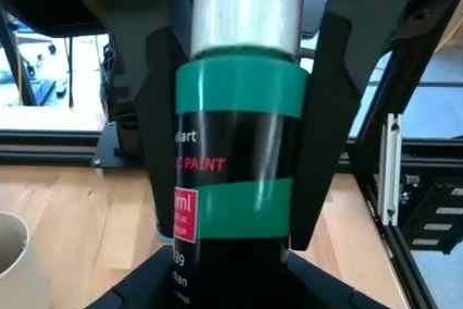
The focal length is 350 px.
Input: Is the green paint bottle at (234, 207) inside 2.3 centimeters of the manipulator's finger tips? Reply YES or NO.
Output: NO.
